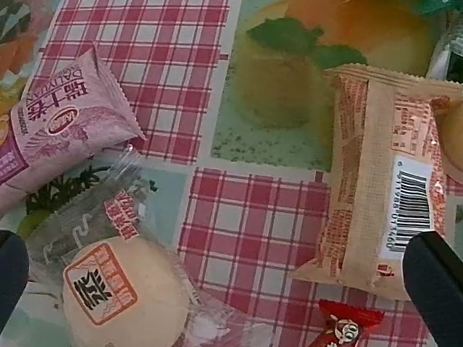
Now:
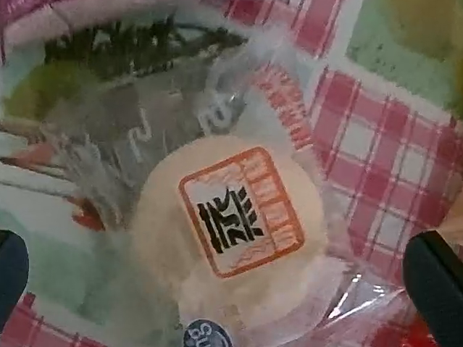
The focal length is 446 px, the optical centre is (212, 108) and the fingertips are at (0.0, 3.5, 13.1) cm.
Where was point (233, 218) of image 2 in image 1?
[92, 288]
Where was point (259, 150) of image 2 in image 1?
[103, 245]
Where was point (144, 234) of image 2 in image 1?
[63, 305]
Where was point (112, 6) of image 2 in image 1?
[39, 175]
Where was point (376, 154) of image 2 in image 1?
[246, 224]
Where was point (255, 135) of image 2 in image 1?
[106, 236]
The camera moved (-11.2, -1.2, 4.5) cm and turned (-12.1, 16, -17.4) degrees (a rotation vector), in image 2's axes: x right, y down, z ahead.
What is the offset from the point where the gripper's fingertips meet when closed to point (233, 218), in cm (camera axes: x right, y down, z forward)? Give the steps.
In image 1: (92, 288)
Lens distortion: too large to triangulate
Depth ~ 10.7 cm
Right of the camera = (x - centre x) * depth / focal length = (233 - 212) * 10.7 / 446 = 0.5 cm
Down from the camera = (y - centre y) * depth / focal length = (218 - 108) * 10.7 / 446 = 2.6 cm
Offset = (right, down, depth) - fingertips = (0.5, 2.6, 10.7) - (0.0, 3.5, 13.1) = (0.5, -0.9, -2.4) cm
Between the fingers? maybe
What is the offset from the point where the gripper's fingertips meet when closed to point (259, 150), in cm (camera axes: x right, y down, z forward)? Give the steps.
In image 1: (103, 245)
Lens distortion: large, but it mostly cancels out here
With the camera's turn undone = (103, 245) rotated by (12.1, -16, 17.4) degrees = (-61, 97)
Shift in x = -61 - 259 = -320 px
Pixels from centre = -61 - 212 = -273 px
Depth = (focal length * move right - pixels from centre * move ahead) / shift = (446 * (-11.2) - (-273) * 4.5) / (-320) = (-4995.2 - (-1228.5)) / (-320) = -3766.7 / (-320) = 11.8 cm
Right of the camera = (x - centre x) * depth / focal length = (259 - 212) * 11.8 / 446 = 1.2 cm
Down from the camera = (y - centre y) * depth / focal length = (150 - 108) * 11.8 / 446 = 1.1 cm
Offset = (right, down, depth) - fingertips = (1.2, 1.1, 11.8) - (0.0, 3.5, 13.1) = (1.2, -2.4, -1.3) cm
Between the fingers? no
